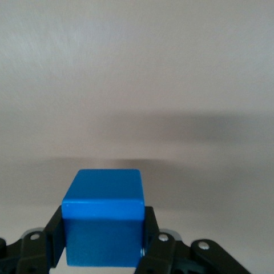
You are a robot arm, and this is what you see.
Of pixel (11, 69) and the blue block located at (103, 225), the camera is closer to the blue block located at (103, 225).
Of pixel (91, 202) and pixel (143, 104), the more distant from the viewpoint is pixel (143, 104).
In this image, the depth of pixel (27, 215) is roughly 24.7 centimetres.
The camera sees pixel (213, 9) at a depth of 20.4 centimetres.
Pixel (13, 90) appears at a camera distance of 21.4 centimetres.
The straight-line distance between the blue block located at (103, 225) and pixel (13, 90) is 16.7 centimetres.
The camera depth at pixel (111, 33) is 20.5 centimetres.
